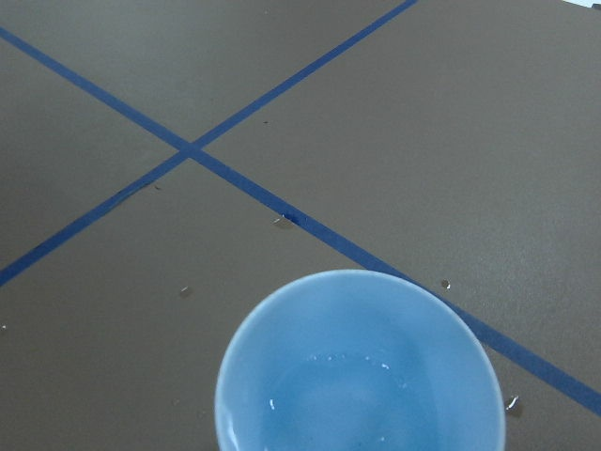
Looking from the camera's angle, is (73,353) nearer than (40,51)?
Yes

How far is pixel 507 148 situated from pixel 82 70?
1.143 feet

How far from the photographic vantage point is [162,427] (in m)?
0.190

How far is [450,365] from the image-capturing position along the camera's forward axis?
0.137 metres

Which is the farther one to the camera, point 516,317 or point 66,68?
point 66,68

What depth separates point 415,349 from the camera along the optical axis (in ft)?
0.496

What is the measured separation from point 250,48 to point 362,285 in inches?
12.30

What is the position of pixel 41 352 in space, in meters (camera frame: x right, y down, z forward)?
(-0.127, 0.063, 0.212)

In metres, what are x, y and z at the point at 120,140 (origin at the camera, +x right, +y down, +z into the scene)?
(-0.130, -0.060, 0.313)

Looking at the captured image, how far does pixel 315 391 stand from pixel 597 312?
0.153 meters

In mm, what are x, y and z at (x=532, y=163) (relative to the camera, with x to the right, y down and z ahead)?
(156, -41, 291)

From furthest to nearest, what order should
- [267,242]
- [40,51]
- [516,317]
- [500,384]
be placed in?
1. [40,51]
2. [267,242]
3. [516,317]
4. [500,384]

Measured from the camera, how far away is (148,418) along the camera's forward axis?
0.630 feet

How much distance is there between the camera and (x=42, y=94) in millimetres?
351

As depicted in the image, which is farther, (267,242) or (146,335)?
(267,242)

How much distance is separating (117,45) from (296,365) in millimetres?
354

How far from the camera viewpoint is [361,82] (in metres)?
0.354

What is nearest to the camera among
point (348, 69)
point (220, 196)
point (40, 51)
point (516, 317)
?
point (516, 317)

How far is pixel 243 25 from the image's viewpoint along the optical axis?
417 millimetres

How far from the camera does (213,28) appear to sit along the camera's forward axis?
414mm

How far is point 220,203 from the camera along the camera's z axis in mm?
273

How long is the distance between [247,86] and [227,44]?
0.071 m

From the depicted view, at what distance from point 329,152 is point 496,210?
114mm
